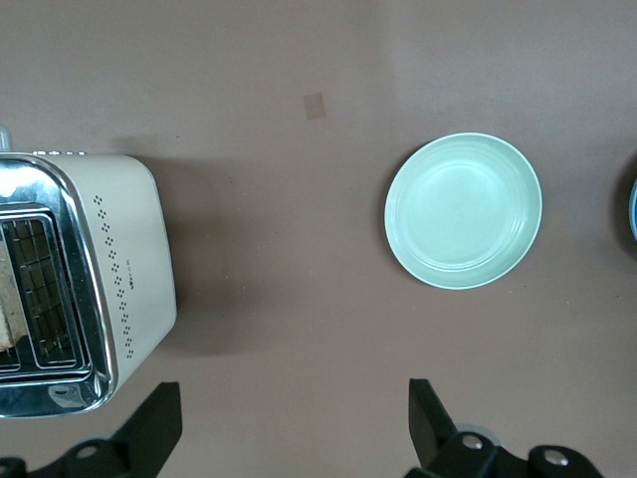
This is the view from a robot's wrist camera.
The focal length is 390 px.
does the gripper need to shift left to line up with the pale green plate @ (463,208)
Write 1 for yes and 0 for no.
0
Am I to the right of the toaster, meaning I should slide left? Write 1 for yes and 0 for no.
1
Project the fingertip-to-toaster vector onto the approach axis: how long is it?
17.5 cm
gripper pushed 15 cm where it points... still short of the pale green plate? Write 1 for yes and 0 for no.
1
